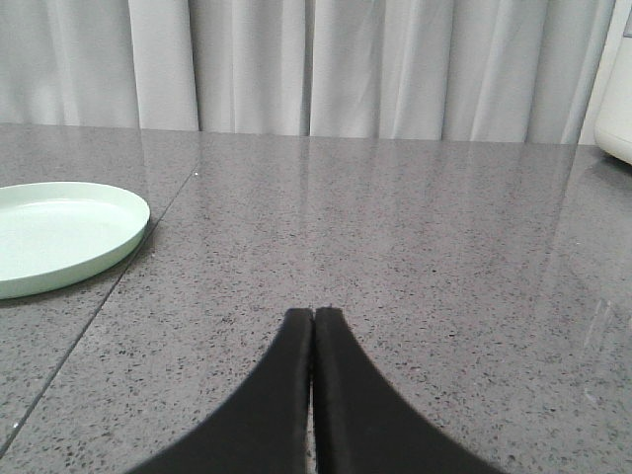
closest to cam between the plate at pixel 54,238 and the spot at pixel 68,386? the spot at pixel 68,386
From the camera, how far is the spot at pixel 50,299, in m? approx. 0.325 meters
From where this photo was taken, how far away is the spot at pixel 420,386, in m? approx. 0.268 meters
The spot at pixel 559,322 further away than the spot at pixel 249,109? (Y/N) N
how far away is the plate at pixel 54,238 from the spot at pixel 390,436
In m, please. approx. 0.399 meters
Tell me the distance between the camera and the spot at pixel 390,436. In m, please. approx. 0.066 meters
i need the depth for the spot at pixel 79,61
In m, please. approx. 0.712 meters
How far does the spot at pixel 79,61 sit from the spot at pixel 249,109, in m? approx. 0.249 meters
